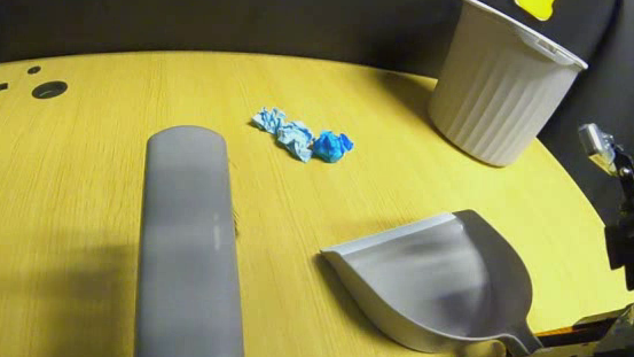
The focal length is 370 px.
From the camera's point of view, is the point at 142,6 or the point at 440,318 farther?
the point at 142,6

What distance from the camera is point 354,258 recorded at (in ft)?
1.110

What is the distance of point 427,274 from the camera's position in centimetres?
35.2

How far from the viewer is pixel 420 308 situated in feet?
1.043

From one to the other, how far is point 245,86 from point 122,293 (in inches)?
15.80

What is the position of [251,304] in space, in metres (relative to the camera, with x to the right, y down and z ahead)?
(-0.048, 0.114, 0.273)

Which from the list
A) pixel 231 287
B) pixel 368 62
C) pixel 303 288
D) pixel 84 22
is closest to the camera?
pixel 231 287

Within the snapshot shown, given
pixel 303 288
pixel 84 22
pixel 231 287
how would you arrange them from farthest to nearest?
pixel 84 22 > pixel 303 288 > pixel 231 287

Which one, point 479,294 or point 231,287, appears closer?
point 231,287

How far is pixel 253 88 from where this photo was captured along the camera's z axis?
21.32 inches

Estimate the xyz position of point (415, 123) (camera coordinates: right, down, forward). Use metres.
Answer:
(0.173, -0.107, 0.609)

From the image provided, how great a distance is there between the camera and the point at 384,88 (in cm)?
67.8

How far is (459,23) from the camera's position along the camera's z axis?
516 millimetres

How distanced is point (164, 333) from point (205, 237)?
0.038m

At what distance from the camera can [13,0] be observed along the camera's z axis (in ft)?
1.098

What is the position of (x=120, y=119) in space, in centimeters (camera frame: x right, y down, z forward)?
(-23.7, -9.0, 40.5)

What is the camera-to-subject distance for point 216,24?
0.535 m

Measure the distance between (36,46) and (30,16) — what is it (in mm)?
74

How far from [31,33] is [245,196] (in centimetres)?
45.6

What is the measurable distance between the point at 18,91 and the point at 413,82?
2.421 feet

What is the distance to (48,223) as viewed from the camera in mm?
260

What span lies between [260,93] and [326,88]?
4.87 inches
